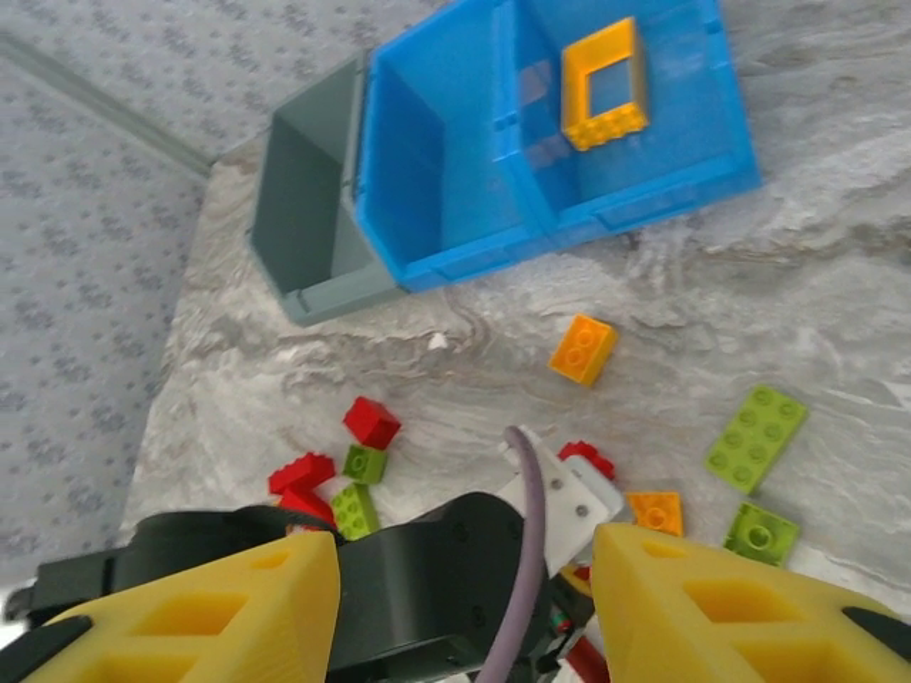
A person stands opposite the camera, facing it. Is 'reach left from the lime green brick @ x=770, y=416' the right advice for getting the orange brick @ x=580, y=356? Answer: no
Suppose someone rolled the lime green brick @ x=770, y=416 directly at the orange brick @ x=580, y=356. Would it head toward the right or left of the photo? Answer: left
